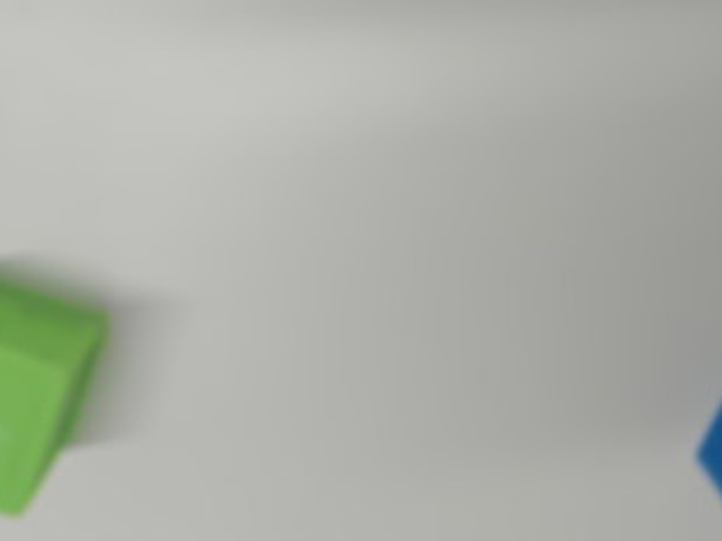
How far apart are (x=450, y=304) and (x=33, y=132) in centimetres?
15.4

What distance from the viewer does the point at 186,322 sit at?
1.368 feet

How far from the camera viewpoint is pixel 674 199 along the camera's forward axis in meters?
0.403

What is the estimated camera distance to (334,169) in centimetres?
40.2

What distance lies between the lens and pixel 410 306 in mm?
414

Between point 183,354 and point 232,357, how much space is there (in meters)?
0.017

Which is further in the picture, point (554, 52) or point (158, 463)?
point (158, 463)

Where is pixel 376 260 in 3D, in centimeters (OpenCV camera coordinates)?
(0.5, -0.4, 41.0)

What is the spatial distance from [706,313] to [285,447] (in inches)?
6.25

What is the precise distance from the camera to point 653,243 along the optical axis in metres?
0.407

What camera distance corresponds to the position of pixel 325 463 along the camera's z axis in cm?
43.0

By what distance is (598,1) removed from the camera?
385 millimetres

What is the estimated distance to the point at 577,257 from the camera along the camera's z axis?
409mm

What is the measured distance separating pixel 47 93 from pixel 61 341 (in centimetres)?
8.3

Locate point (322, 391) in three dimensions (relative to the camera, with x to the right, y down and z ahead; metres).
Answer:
(-0.014, 0.044, 0.423)

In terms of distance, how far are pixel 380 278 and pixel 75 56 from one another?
127 mm

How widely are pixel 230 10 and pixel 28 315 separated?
12.3 cm

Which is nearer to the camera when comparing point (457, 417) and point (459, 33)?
point (459, 33)

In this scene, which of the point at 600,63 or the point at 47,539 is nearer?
the point at 600,63

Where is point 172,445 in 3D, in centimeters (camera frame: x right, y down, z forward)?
(-6.9, 6.4, 42.9)

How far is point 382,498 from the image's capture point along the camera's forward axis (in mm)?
433
